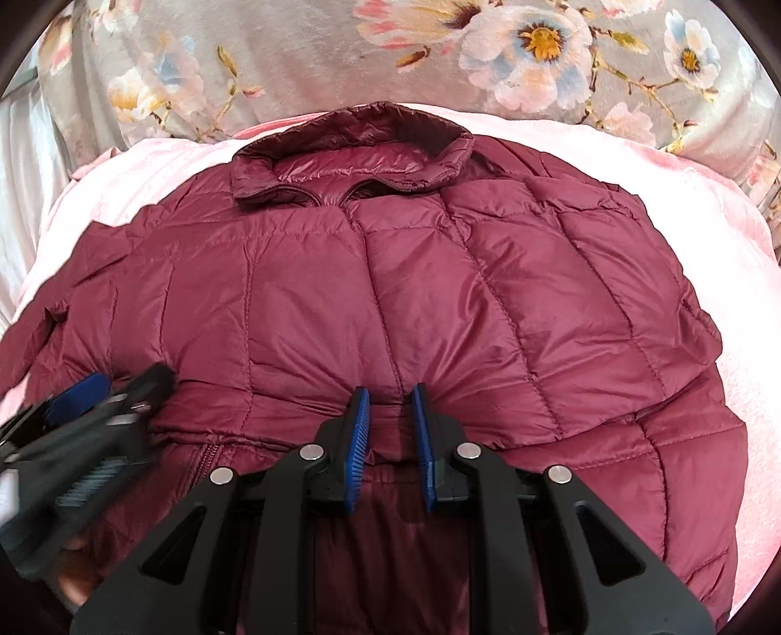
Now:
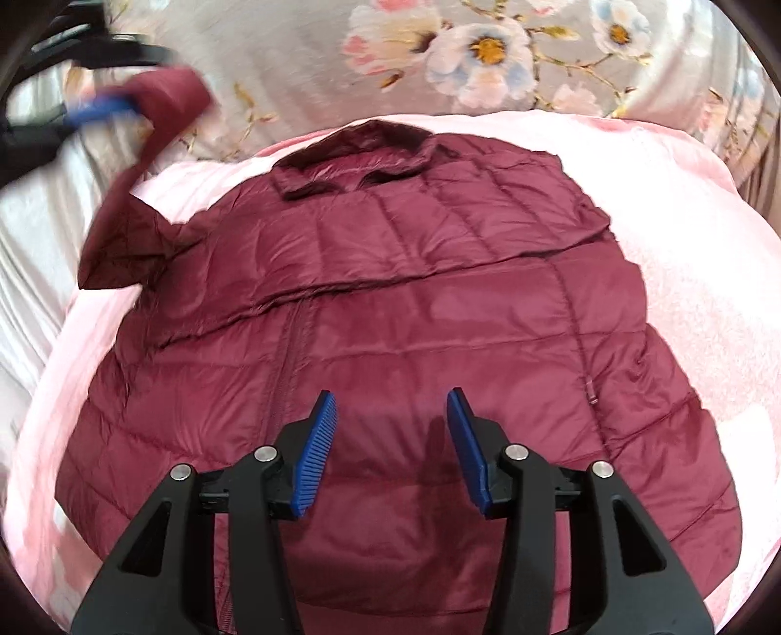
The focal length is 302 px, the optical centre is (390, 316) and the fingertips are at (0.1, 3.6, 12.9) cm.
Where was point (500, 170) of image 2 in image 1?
[571, 211]
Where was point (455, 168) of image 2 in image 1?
[499, 192]
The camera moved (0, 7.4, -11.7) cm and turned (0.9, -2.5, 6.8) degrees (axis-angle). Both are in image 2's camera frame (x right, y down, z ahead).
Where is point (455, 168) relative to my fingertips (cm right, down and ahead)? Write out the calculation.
In image 1: (499, 192)
Lens distortion: significant, but it mostly cancels in the depth
With the camera's turn undone = (499, 192) rotated by (-0.9, 2.5, -6.8) degrees = (498, 183)
Disparity in x = 498 - 455 = 43 px
Pixels from centre = 498 - 390 = 108 px
Depth = (focal length · move right - pixels from centre · move ahead) / disparity = (302 · 0 - 108 · (-11.7)) / 43 = (0 - (-1263.6)) / 43 = 1263.6 / 43 = 29.4 cm
Right of the camera ≈ 7.1 cm
Down from the camera ≈ -16.2 cm
Offset = (right, down, depth) - fingertips = (7.1, -16.2, 29.4) - (0.1, 3.6, 12.9) = (7.0, -19.8, 16.5) cm
Between the fingers? no
